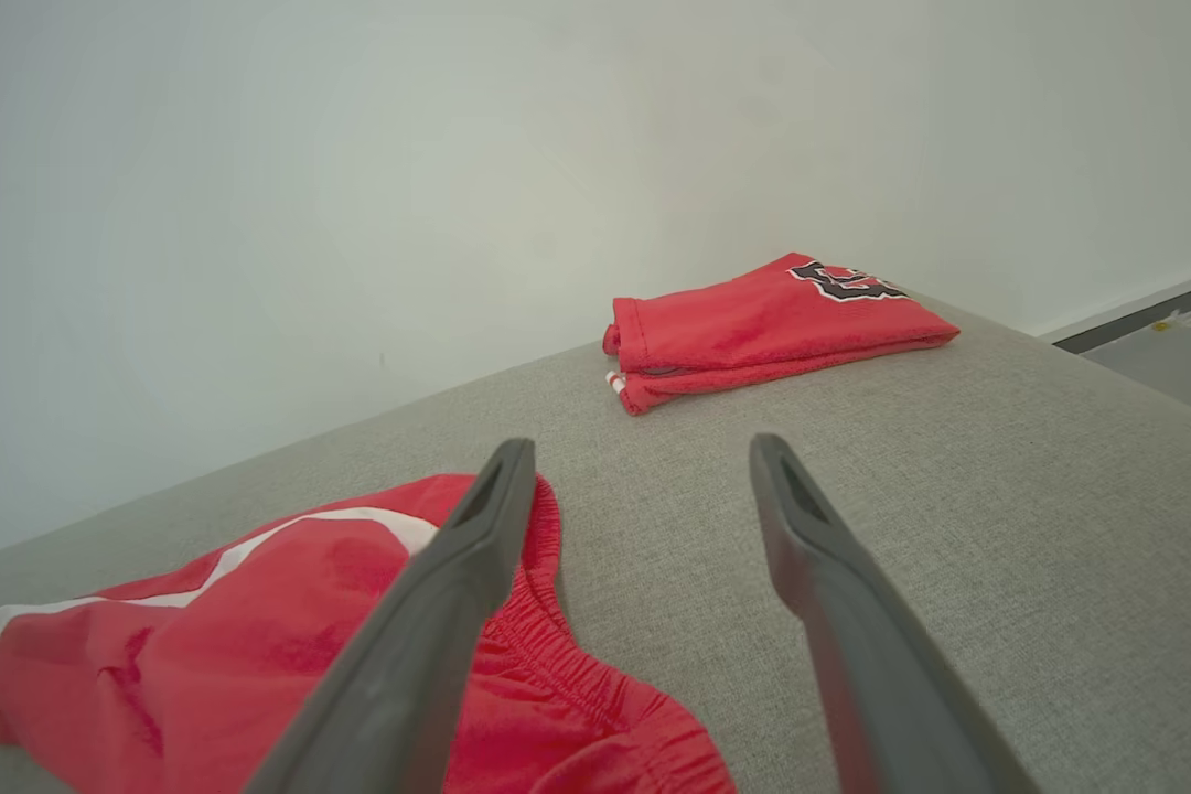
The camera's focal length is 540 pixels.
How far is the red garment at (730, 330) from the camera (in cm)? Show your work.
Physical size ≈ 20.2 cm
Opposite edges: (616, 356), (902, 291)
Apparent size = √((902 − 616)² + (356 − 291)²) = 293 px
Distance = focal length × physical size / apparent size = 540 × 20.2 / 293 = 37.2 cm
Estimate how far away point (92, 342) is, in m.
0.517
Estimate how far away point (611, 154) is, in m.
0.566
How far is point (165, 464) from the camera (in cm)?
58.6
